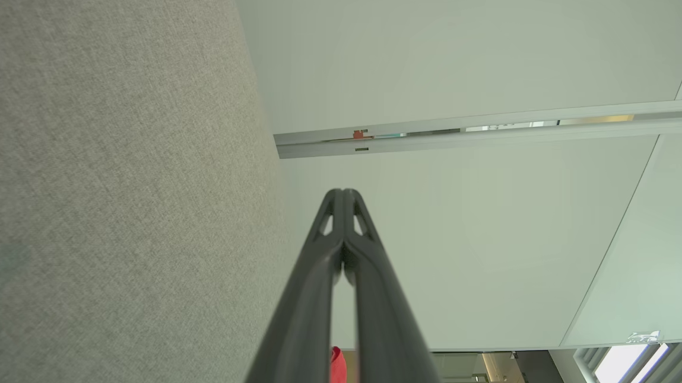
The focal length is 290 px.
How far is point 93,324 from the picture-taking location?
5.64 inches

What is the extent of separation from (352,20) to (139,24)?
1.703ft

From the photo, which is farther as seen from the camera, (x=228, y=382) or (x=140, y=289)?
(x=228, y=382)

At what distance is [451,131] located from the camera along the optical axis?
0.734 m

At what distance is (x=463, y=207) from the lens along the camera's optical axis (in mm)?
846

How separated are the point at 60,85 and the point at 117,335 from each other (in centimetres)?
13.7

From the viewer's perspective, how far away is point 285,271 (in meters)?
0.427

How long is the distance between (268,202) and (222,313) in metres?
0.155

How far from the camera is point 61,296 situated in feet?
0.422

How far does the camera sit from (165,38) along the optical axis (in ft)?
0.655

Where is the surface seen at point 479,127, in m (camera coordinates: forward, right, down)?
(0.717, 0.344, -0.161)

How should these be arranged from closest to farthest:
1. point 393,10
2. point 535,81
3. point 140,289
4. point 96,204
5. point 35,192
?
point 35,192
point 96,204
point 140,289
point 393,10
point 535,81

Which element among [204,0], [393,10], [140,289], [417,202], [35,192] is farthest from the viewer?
[417,202]

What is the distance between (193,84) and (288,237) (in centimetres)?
27.7

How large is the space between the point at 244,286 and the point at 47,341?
18.1 cm

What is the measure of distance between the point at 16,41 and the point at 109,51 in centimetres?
4.8

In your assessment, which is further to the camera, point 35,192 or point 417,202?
point 417,202

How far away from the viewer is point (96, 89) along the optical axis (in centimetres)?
14.7

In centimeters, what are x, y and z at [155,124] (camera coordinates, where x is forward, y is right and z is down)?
(18.8, -12.5, -4.6)

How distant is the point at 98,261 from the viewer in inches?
5.80

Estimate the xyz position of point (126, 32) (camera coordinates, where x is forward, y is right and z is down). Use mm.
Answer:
(167, -133, -98)

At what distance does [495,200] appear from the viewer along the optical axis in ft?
2.704

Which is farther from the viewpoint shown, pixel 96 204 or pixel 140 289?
pixel 140 289
